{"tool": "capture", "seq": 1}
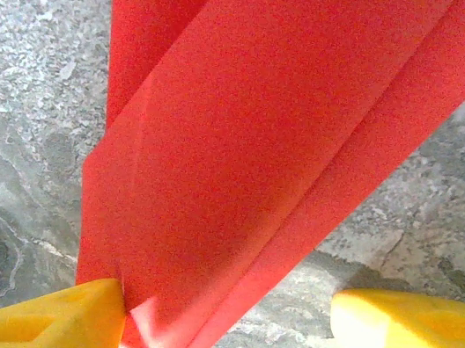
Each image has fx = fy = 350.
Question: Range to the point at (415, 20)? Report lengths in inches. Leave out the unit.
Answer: 2.3

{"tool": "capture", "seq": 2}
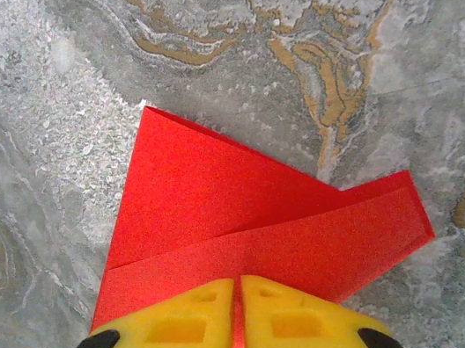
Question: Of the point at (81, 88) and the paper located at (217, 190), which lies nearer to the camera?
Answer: paper located at (217, 190)

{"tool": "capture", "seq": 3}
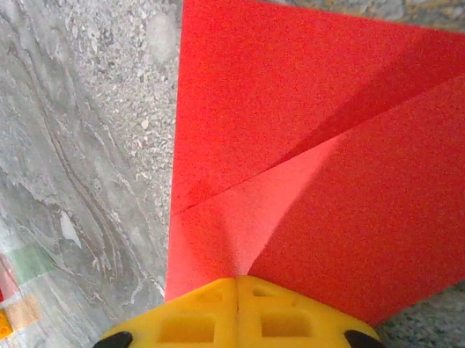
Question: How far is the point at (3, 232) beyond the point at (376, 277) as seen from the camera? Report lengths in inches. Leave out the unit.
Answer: 9.0

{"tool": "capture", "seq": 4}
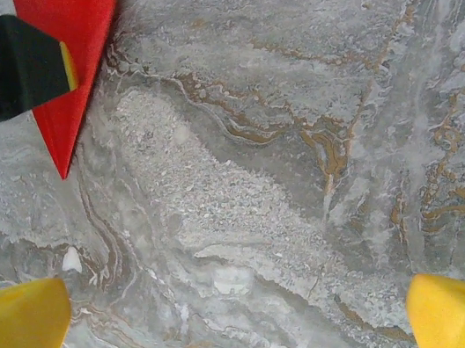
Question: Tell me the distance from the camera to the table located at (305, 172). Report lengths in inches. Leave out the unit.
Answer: 6.9

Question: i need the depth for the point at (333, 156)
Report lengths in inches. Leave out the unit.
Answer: 6.6

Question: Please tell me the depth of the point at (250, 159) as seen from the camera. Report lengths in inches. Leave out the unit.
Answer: 7.5

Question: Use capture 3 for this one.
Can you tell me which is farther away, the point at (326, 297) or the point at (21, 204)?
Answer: point at (21, 204)

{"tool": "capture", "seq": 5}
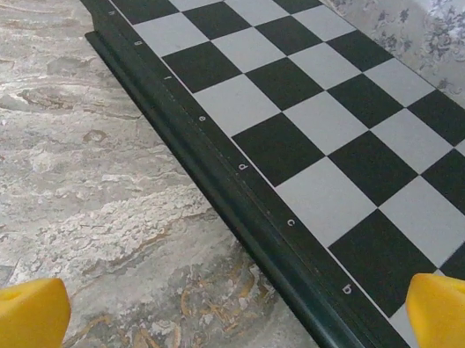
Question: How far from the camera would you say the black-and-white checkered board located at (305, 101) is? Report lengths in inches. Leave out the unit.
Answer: 8.7

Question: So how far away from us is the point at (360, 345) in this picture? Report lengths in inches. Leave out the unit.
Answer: 5.7

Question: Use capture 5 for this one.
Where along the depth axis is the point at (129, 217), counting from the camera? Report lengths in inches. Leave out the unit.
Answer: 8.1

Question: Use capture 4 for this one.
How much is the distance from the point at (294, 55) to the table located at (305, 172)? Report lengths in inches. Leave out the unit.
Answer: 2.5

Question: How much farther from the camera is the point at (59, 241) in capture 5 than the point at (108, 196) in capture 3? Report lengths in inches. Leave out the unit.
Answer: 2.2

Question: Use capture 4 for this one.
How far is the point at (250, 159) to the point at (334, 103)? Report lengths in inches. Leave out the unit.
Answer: 2.1

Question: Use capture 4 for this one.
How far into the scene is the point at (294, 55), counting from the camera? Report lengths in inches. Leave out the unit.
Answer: 7.3

